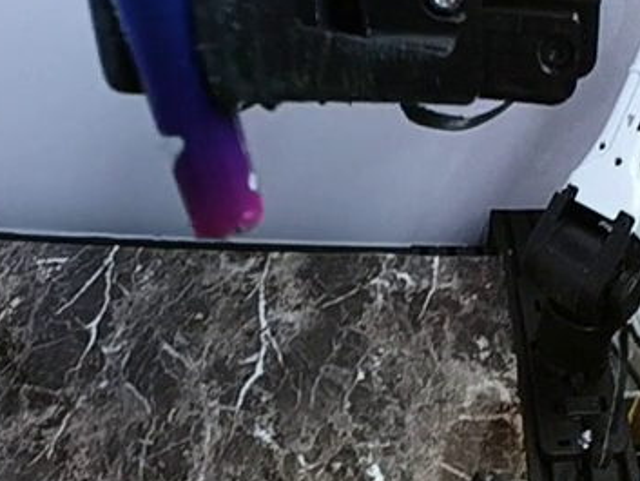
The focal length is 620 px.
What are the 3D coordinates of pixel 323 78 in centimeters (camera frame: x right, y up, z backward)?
(0.1, 2.1, -8.1)

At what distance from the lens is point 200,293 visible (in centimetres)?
59.7

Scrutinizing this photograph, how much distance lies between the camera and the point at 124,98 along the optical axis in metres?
0.649

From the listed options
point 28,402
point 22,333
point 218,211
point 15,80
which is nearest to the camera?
point 218,211

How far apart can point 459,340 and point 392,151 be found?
227 millimetres

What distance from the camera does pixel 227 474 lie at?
43.0 centimetres

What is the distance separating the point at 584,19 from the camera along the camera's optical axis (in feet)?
0.390

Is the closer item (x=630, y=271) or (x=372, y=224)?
(x=630, y=271)

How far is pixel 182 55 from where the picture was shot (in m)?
0.064

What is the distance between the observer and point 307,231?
736mm

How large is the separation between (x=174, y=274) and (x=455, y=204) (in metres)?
0.316

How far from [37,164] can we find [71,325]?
0.858ft

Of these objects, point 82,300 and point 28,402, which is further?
point 82,300

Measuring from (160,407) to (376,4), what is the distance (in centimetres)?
43.5

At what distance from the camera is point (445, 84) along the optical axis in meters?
0.110

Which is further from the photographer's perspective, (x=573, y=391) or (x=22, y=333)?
(x=22, y=333)

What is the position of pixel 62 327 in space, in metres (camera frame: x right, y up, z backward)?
(-0.245, -0.087, -0.560)

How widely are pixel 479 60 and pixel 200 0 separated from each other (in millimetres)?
73

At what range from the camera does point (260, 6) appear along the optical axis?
6.6cm

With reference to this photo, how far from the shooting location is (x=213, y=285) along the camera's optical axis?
605 millimetres

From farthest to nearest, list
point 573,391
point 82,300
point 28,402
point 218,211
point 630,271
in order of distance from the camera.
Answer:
1. point 82,300
2. point 28,402
3. point 573,391
4. point 630,271
5. point 218,211

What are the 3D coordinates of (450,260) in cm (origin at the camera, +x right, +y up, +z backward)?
(13.0, -2.1, -61.4)

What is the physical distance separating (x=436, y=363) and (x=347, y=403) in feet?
0.273
